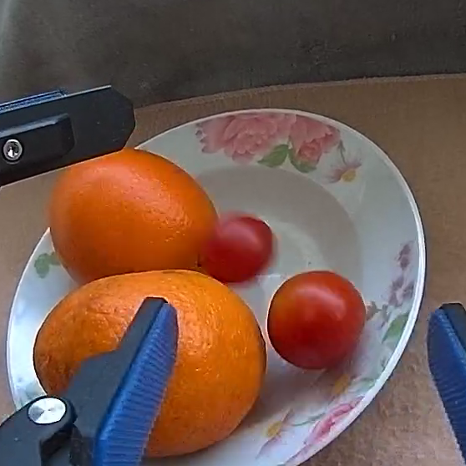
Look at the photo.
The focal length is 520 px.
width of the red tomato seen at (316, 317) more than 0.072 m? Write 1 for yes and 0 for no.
0
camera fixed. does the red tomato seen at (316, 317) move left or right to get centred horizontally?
left
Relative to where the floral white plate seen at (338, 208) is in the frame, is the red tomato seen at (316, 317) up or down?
down
